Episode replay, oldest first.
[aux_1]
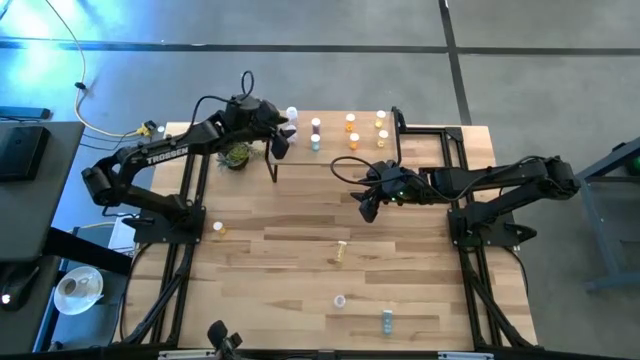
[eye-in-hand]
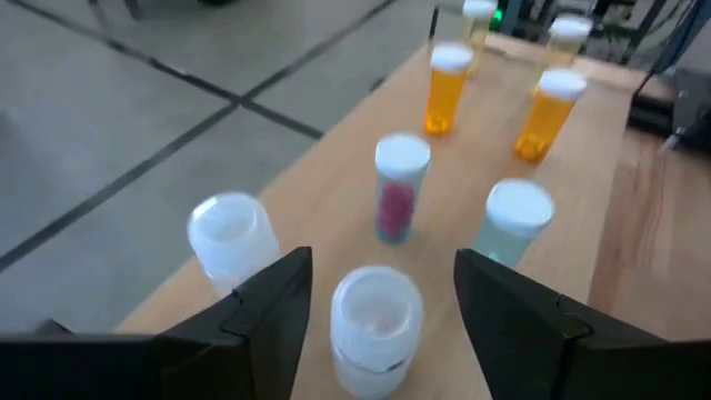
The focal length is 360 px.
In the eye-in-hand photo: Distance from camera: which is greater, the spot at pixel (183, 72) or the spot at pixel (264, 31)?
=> the spot at pixel (264, 31)
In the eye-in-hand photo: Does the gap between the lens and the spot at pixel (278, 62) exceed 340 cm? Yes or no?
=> no
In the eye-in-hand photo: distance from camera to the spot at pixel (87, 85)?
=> 203 cm
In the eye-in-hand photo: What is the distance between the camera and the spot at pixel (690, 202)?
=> 43 cm
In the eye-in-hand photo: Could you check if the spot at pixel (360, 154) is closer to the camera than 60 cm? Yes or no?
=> yes
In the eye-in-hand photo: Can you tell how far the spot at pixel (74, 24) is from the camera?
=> 254 cm
